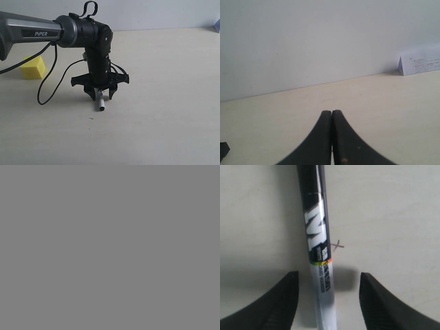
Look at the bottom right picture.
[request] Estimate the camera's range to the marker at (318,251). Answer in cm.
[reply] 10.0 cm
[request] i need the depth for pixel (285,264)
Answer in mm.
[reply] 122 mm
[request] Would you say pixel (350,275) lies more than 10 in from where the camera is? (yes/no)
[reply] no
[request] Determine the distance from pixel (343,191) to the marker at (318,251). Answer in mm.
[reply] 40 mm
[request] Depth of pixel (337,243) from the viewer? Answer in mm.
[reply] 117 mm
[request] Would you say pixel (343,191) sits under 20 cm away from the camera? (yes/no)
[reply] yes
